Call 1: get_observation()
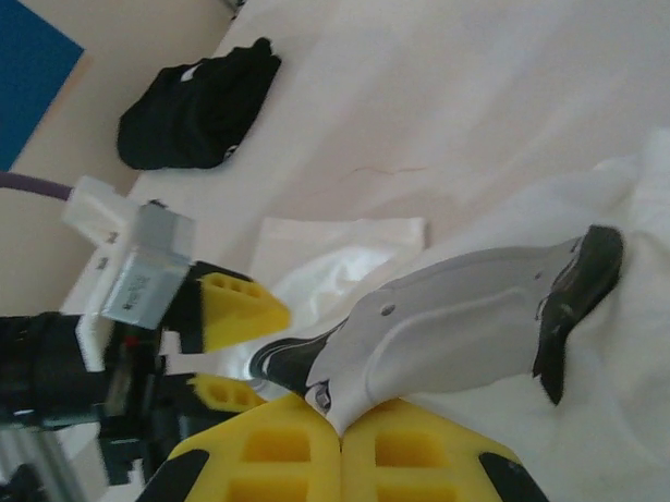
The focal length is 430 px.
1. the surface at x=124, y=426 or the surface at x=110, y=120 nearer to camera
surface at x=124, y=426
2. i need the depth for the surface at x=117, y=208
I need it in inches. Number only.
7.1
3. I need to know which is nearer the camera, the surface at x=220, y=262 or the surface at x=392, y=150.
surface at x=392, y=150
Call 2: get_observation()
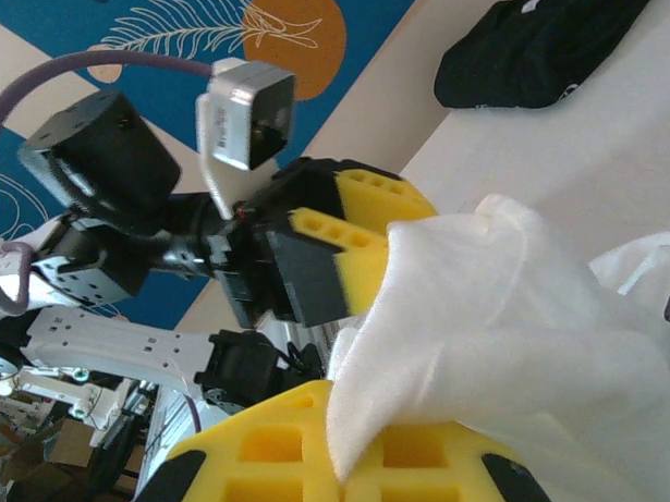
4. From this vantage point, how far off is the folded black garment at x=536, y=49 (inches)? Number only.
17.2
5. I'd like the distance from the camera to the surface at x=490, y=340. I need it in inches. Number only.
3.1
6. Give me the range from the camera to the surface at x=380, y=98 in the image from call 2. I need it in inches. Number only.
27.2
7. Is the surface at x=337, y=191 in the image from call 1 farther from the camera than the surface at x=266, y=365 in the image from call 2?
no
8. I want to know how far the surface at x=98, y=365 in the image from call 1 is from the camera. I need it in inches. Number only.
7.9
